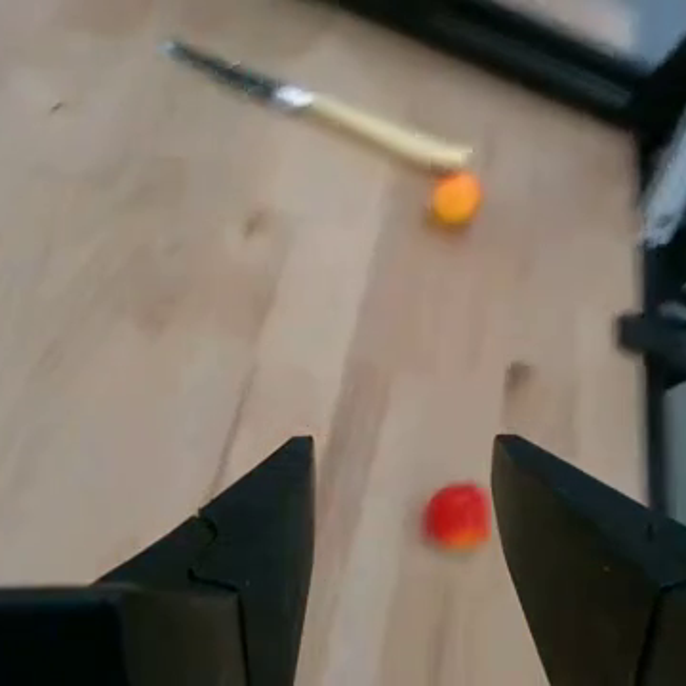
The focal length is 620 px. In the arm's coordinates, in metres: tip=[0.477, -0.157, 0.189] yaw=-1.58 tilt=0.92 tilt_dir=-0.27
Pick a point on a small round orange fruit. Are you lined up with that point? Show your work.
Small round orange fruit: at (460, 193)
Going straight down, the gripper lands at: (227, 601)
Gap right in the image ≈ 0.113 m
Gap up in the image ≈ 0.235 m
Image right, in the arm's axes = (cos(yaw), sin(yaw)) = (cos(-1.58), sin(-1.58)) = (-0.009, -1.000)
Image up, in the arm's axes = (-sin(yaw), cos(yaw)) = (1.000, -0.009)
Move = gap right × image right + gap up × image up = 0.113 × (-0.009, -1.000) + 0.235 × (1.000, -0.009) = (0.234, -0.115) m
Target = tip + move = (0.477, -0.157) + (0.234, -0.115) = (0.711, -0.272) m
Distance to move = √(0.234² + (-0.115)²) = 0.261 m
Lined up (within 0.02 m)? 0.261 ≥ 0.02, so no
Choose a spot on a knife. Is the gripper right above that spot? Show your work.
Knife: at (435, 153)
Going straight down, the gripper lands at: (227, 601)
Gap right in the image ≈ 0.105 m
Gap up in the image ≈ 0.278 m
Image right, in the arm's axes = (cos(yaw), sin(yaw)) = (cos(-1.58), sin(-1.58)) = (-0.009, -1.000)
Image up, in the arm's axes = (-sin(yaw), cos(yaw)) = (1.000, -0.009)
Move = gap right × image right + gap up × image up = 0.105 × (-0.009, -1.000) + 0.278 × (1.000, -0.009) = (0.277, -0.108) m
Target = tip + move = (0.477, -0.157) + (0.277, -0.108) = (0.754, -0.265) m
Distance to move = √(0.277² + (-0.108)²) = 0.297 m
Lined up (within 0.02 m)? 0.297 ≥ 0.02, so no
